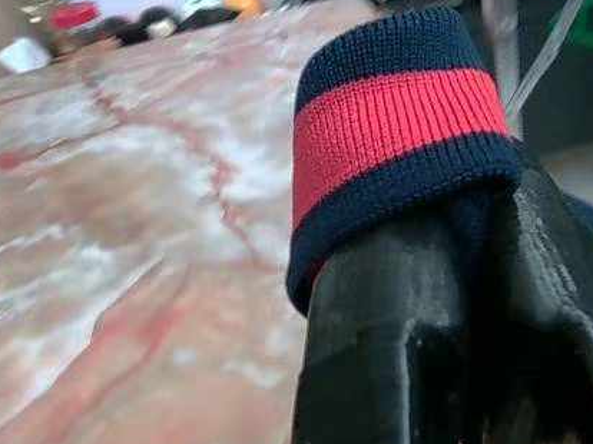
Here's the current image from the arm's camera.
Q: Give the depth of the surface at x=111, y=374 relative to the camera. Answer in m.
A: 0.295 m.
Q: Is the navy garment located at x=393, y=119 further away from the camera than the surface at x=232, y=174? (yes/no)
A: No.
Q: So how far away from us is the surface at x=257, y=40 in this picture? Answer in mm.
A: 766 mm.
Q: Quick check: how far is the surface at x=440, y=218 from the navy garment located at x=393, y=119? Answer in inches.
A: 0.5 in.
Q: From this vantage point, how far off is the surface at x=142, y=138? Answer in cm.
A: 54.9 cm.
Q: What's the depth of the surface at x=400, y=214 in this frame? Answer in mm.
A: 60 mm.
